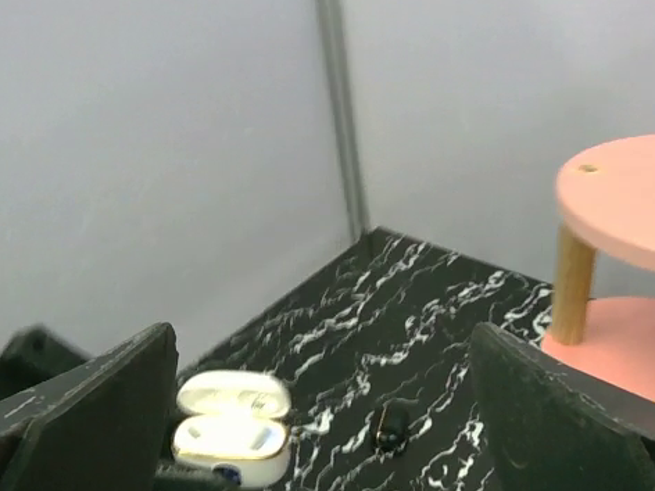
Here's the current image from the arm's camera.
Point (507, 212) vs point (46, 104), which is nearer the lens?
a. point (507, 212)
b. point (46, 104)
b
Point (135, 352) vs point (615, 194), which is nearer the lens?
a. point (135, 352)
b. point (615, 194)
a
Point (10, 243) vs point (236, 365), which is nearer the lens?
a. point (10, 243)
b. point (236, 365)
a
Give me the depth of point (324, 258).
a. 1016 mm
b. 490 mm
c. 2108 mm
a
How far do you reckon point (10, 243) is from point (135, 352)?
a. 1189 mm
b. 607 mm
b
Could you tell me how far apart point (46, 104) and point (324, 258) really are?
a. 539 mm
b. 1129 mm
a
